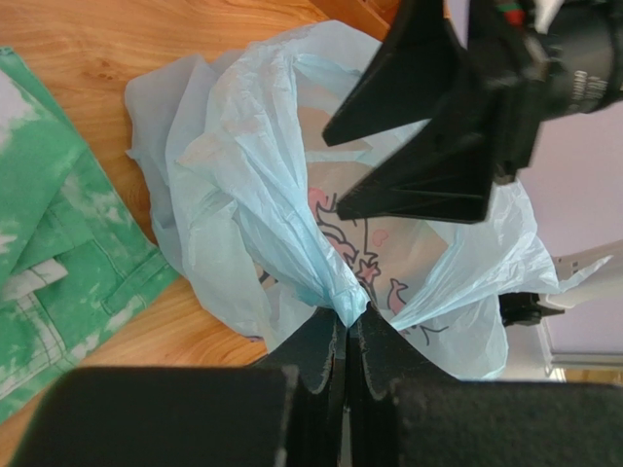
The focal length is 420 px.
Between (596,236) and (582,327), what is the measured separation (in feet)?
0.636

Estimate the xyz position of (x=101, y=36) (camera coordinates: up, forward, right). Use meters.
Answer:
(0.160, 0.357, -0.169)

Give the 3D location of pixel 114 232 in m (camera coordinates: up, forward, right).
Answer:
(0.001, 0.321, -0.143)

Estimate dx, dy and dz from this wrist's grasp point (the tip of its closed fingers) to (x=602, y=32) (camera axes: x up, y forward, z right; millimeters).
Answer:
(103, 13, 107)

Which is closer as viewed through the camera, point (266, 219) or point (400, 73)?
point (266, 219)

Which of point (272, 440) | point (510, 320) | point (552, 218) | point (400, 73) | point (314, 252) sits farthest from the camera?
point (552, 218)

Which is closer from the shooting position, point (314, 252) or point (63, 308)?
point (314, 252)

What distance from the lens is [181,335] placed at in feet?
1.177

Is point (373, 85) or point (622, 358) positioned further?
point (622, 358)

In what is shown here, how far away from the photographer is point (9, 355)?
0.871ft

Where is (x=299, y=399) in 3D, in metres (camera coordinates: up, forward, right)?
(-0.015, 0.038, -0.001)

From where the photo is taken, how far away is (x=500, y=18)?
0.148m

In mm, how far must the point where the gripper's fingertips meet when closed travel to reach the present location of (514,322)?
518

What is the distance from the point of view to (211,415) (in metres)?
0.032

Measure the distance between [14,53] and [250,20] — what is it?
0.238 m

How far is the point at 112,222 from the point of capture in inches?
12.72

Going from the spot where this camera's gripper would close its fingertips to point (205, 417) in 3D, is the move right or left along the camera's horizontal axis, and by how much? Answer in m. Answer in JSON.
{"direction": "left", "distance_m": 0.021}

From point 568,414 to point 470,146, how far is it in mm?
163

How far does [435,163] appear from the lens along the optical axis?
0.610 feet

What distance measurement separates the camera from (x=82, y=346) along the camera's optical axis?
288 mm

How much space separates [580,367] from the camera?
2.678 feet

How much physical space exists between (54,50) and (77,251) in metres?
0.159

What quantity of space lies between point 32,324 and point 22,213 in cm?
6.9

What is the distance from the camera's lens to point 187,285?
0.364 m

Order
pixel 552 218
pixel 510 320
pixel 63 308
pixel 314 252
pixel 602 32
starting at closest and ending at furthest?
1. pixel 314 252
2. pixel 602 32
3. pixel 63 308
4. pixel 510 320
5. pixel 552 218

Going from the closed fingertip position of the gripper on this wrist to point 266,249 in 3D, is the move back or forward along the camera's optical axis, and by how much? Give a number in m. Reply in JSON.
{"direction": "back", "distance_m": 0.021}

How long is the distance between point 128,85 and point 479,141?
29.2 centimetres
